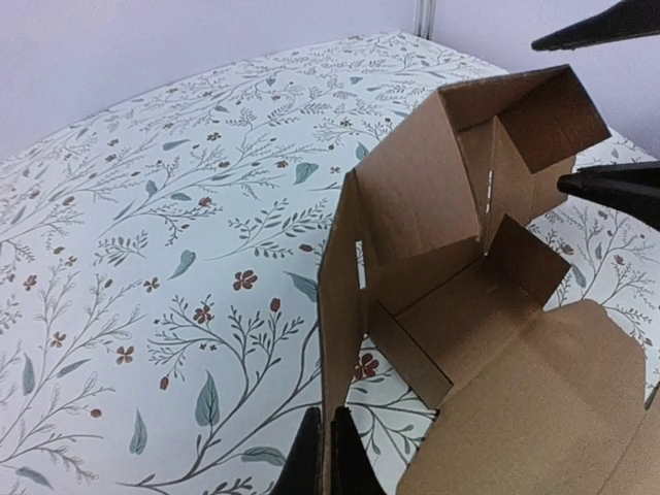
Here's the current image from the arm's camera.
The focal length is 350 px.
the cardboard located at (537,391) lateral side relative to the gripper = right
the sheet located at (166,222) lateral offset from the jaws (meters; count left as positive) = +0.132
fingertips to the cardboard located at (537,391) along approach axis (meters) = 0.050
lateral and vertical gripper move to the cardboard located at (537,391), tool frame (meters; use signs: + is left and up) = -0.118, -0.057
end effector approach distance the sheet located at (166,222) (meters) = 0.186
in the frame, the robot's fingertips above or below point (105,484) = above
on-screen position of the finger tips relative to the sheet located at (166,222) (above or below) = below
